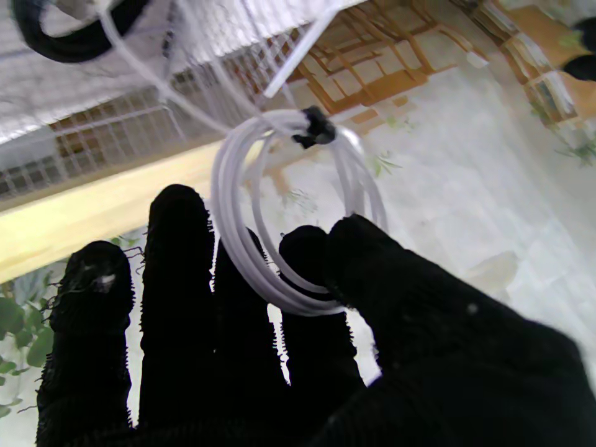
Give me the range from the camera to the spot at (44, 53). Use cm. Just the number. 21.3
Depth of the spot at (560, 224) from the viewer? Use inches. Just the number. 31.7
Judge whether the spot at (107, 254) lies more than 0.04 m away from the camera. Yep
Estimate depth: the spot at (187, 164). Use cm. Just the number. 24.4
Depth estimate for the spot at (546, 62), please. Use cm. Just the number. 90.7
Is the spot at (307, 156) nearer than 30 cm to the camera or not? Nope
